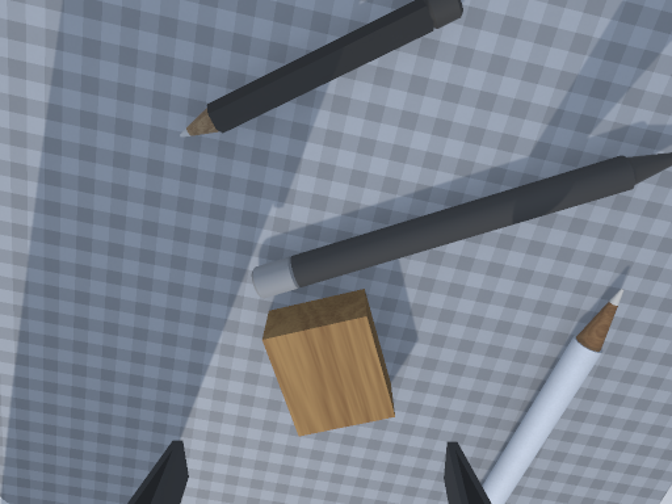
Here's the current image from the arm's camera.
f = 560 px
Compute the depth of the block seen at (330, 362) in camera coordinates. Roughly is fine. 7 inches.
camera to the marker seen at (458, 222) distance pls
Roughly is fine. 7 inches.
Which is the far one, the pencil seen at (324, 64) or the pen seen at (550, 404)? The pen.
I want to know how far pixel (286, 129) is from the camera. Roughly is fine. 7 inches.
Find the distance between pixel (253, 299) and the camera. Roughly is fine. 8 inches.
